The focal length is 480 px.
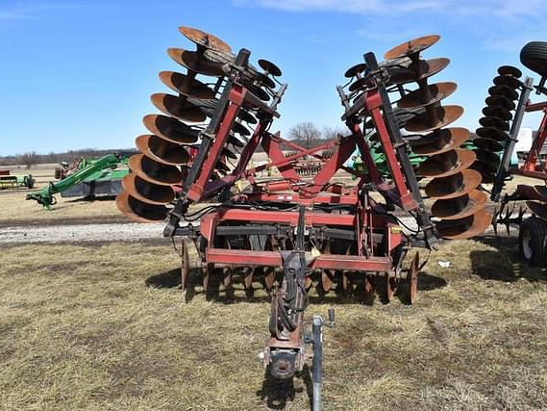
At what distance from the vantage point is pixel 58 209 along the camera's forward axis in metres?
15.8

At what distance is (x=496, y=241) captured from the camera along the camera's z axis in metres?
8.56

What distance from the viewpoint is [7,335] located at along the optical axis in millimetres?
4789

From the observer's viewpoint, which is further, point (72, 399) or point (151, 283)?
point (151, 283)

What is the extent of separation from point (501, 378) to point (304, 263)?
175cm

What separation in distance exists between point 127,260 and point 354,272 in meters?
3.84

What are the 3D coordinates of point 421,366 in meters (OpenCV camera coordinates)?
(1.21, 1.31, 3.86)

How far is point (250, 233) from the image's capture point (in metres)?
5.56

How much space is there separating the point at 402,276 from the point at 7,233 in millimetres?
9678

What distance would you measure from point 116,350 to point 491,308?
152 inches

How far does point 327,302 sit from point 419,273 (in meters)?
1.89

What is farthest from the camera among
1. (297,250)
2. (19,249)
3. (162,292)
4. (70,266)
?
(19,249)

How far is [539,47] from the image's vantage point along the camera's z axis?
6.11m

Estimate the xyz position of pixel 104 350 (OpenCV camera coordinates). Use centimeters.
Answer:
(-153, 131, 434)

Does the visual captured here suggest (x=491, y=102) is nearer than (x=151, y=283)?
No

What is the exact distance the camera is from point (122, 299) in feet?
18.9

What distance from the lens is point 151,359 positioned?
163 inches

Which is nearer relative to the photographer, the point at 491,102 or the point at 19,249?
the point at 491,102

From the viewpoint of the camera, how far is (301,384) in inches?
140

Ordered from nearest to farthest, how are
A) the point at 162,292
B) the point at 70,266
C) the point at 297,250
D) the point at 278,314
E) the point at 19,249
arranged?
1. the point at 278,314
2. the point at 297,250
3. the point at 162,292
4. the point at 70,266
5. the point at 19,249

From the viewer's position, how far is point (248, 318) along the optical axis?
195 inches

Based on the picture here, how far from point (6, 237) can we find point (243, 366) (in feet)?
30.3

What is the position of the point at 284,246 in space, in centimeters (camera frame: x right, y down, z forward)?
(12, 48, 551)
